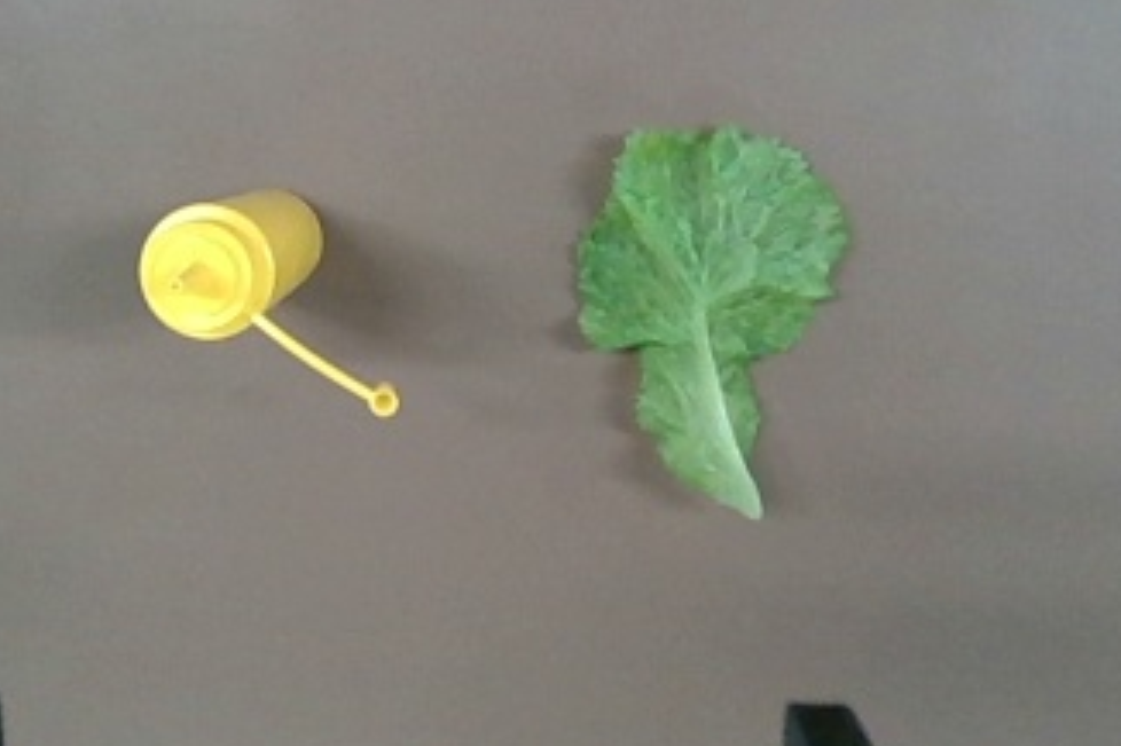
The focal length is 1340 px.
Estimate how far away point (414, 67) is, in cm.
59.9
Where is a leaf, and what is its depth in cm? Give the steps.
Position in the image: (716, 242)
Opposite edges: (652, 433), (751, 136)
Span in the image = √((751 − 652)² + (433 − 136)²) = 313 px
Actual span ≈ 13.9 cm
Depth = focal length × actual span ÷ span in the image = 1340 × 13.9 ÷ 313 = 59.5 cm
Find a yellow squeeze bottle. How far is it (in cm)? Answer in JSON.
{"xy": [221, 262], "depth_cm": 45.6}
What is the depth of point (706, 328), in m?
0.587
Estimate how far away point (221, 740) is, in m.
0.633
